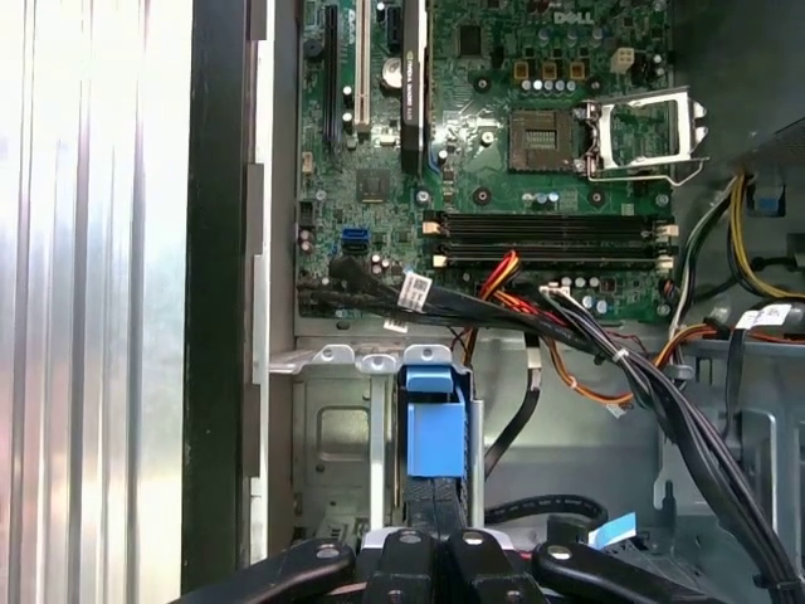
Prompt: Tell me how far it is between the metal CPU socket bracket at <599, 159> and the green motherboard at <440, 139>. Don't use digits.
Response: ten centimetres

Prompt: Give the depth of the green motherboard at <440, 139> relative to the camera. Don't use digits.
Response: thirty-three centimetres

